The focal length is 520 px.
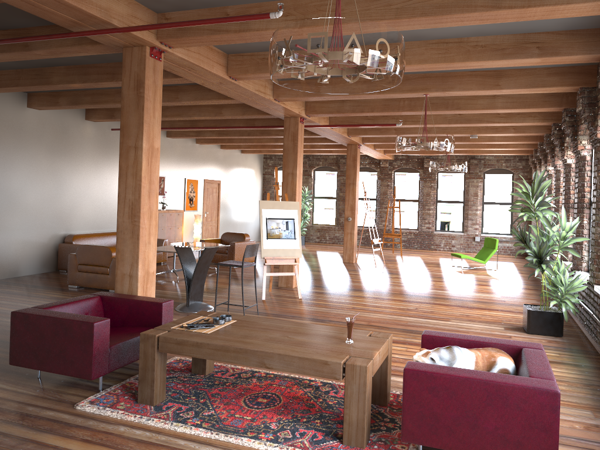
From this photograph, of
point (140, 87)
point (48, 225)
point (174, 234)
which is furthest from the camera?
point (174, 234)

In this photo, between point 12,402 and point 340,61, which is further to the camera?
point 12,402

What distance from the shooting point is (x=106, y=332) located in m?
4.11

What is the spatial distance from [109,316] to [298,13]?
3358 mm

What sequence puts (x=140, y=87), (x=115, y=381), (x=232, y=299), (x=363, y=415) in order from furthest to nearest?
(x=232, y=299)
(x=140, y=87)
(x=115, y=381)
(x=363, y=415)

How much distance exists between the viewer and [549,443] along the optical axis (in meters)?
2.87

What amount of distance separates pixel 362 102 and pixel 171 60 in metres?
4.05

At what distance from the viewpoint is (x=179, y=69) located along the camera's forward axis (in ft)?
20.1

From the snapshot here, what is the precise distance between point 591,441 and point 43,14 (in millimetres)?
5336

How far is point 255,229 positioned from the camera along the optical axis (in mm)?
19150

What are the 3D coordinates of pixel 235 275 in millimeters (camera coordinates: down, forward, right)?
(1526, 10694, -1322)

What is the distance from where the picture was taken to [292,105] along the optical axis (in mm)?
8659

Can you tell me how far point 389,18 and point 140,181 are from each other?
283 cm

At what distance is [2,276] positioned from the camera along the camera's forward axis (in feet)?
30.3

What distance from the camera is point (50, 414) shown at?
3.71 meters

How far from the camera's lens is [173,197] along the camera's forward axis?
46.4 feet

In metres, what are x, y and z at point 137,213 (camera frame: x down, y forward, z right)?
(0.13, 5.19, -1.62)

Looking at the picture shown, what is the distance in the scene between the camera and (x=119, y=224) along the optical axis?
527cm

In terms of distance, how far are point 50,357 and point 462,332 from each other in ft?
15.4

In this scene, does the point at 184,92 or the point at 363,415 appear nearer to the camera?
the point at 363,415

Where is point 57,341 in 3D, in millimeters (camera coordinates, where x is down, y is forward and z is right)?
(1109, 4103, -1920)

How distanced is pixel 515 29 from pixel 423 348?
3447 millimetres

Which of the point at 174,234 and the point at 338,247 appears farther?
the point at 338,247
